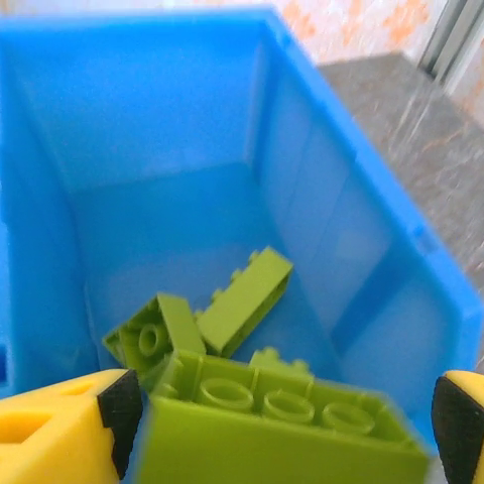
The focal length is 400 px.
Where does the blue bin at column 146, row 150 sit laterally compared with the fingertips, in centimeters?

Left 9.4 cm.

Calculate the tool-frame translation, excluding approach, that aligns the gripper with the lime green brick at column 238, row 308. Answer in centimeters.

Left 2.5 cm, down 4.7 cm.

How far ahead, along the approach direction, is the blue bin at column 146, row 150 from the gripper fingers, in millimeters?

Approx. 193 mm.

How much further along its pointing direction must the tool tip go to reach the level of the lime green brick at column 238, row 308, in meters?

Approx. 0.099 m.

